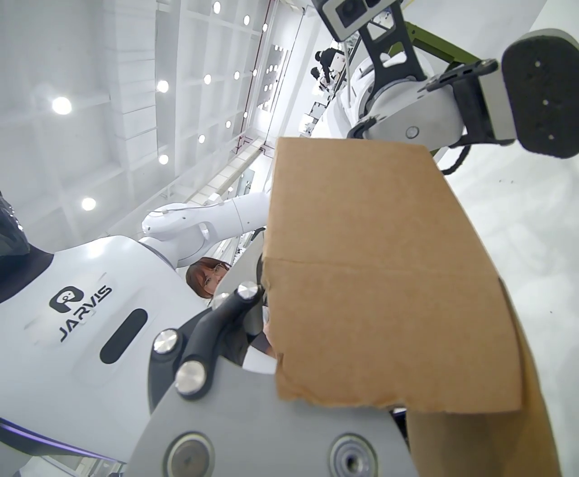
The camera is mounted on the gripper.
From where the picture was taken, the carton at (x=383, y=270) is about 0.064 m away.
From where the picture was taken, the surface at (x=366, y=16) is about 0.130 m away.
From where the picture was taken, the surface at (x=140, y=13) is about 3.223 m away.
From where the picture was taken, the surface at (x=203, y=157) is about 6.154 m away.
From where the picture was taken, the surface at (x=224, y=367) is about 0.057 m away.
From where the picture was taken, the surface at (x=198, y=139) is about 5.623 m away.
